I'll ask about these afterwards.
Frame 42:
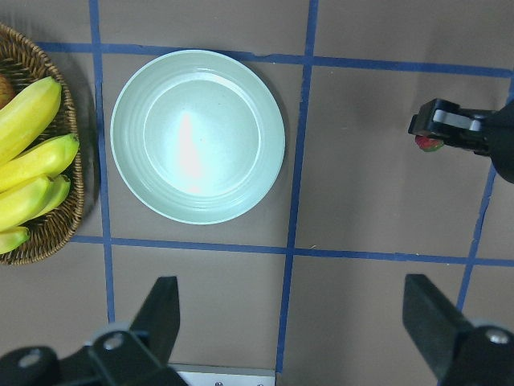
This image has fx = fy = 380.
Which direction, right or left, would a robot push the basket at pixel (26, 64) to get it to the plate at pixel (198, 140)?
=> right
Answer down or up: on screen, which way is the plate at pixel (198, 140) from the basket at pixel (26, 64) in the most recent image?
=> down
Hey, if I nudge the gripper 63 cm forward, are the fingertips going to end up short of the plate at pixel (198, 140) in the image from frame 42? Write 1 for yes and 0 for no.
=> 0
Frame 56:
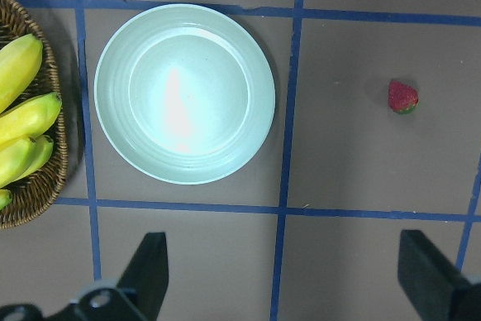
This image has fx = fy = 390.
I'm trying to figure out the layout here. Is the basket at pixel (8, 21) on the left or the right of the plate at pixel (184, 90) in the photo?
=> left
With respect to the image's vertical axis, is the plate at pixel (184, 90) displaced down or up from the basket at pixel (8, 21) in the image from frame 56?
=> down
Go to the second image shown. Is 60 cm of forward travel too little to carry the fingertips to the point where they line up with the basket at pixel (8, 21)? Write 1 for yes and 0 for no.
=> 0
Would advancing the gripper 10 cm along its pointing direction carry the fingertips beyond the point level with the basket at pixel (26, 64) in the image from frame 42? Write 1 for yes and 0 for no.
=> 0
